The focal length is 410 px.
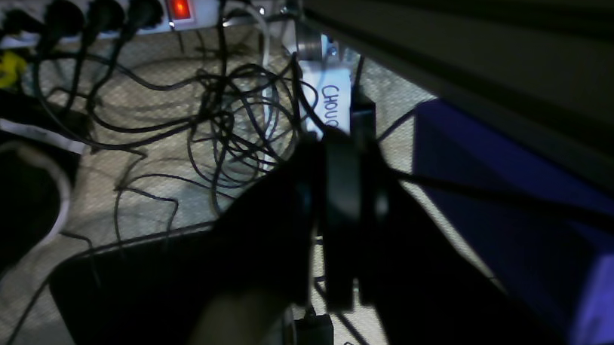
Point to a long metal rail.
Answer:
[563,30]

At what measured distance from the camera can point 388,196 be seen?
0.089 meters

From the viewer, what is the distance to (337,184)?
94 mm

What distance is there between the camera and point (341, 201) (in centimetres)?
9.3

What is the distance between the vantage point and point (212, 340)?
2.62 inches

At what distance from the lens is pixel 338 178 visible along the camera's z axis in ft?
0.311

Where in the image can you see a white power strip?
[88,13]
